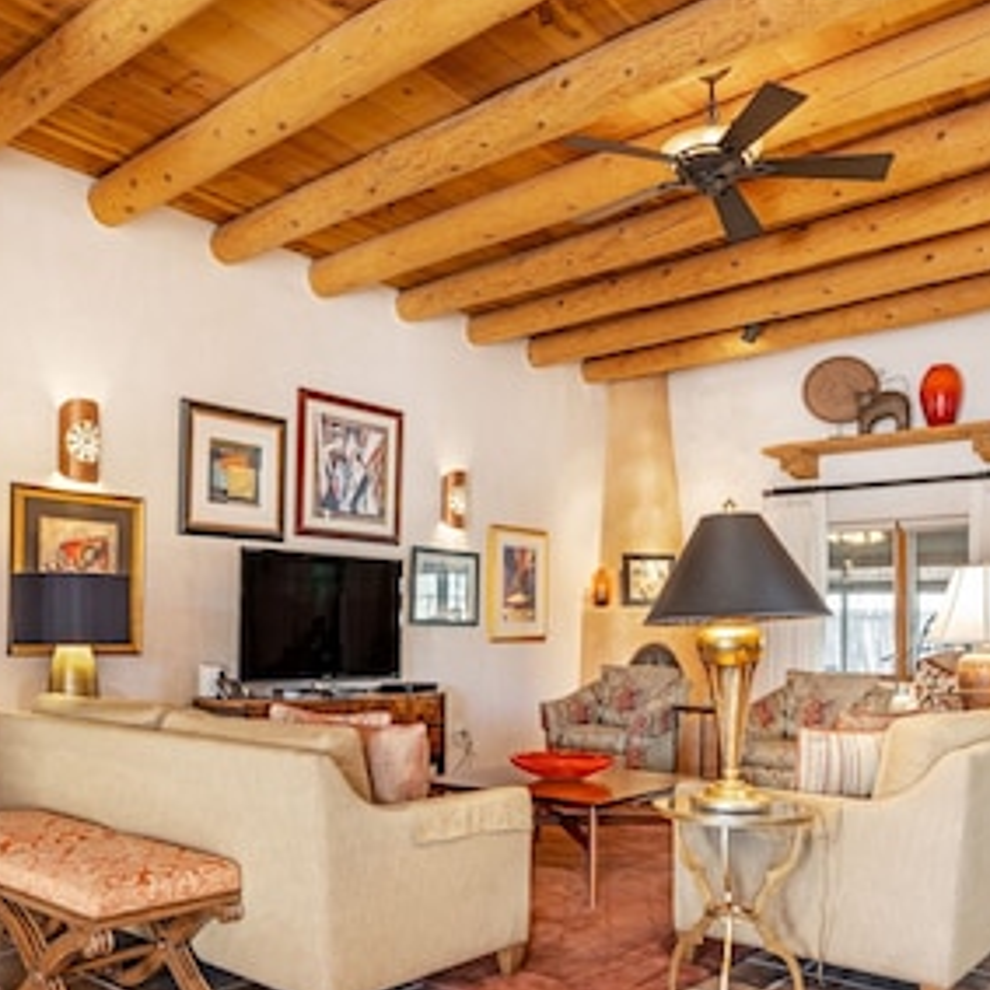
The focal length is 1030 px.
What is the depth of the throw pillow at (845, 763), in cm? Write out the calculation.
Edges: (796, 763), (879, 763)
True size ≈ 26.7 cm
Size in pixels = 879 - 796 = 83 px
Depth = focal length · true size / size in pixels = 1030 · 26.7 / 83 = 331.3 cm
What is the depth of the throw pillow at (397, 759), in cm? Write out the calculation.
Edges: (397, 723), (397, 804)
True size ≈ 24.2 cm
Size in pixels = 804 - 723 = 81 px
Depth = focal length · true size / size in pixels = 1030 · 24.2 / 81 = 307.7 cm
